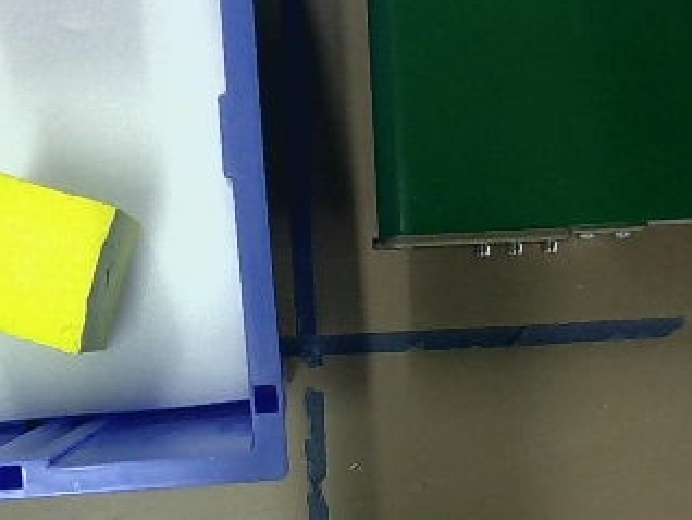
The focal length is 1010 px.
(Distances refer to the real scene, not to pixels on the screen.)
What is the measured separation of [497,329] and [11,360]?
232mm

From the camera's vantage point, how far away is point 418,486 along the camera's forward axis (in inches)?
19.45

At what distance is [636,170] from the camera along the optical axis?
43.3 cm

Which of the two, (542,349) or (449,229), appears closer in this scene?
(449,229)

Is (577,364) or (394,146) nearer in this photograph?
(394,146)

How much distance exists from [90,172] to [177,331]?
0.082 meters

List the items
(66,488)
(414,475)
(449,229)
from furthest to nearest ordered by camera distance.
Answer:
1. (414,475)
2. (449,229)
3. (66,488)

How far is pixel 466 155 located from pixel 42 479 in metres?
0.216

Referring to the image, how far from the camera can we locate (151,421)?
0.453m

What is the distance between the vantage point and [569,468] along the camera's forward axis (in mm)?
497

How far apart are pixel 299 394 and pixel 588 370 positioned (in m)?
0.143

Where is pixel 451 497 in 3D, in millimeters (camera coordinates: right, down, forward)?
(52, 118, 494)

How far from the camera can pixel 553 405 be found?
49.8 centimetres

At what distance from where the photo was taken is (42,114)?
45.9cm

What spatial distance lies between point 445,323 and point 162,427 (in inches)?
5.90

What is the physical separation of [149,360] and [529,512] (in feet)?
0.663

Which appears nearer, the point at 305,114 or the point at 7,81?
the point at 7,81

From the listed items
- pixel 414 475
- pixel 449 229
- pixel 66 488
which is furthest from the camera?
pixel 414 475

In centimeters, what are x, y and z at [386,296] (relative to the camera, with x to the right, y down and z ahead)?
(2.0, 1.8, 49.8)

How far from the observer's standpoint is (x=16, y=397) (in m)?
0.450

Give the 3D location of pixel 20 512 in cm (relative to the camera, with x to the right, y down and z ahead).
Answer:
(-16.2, 12.6, 48.6)

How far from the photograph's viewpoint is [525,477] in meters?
0.496

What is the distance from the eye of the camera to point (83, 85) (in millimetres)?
461
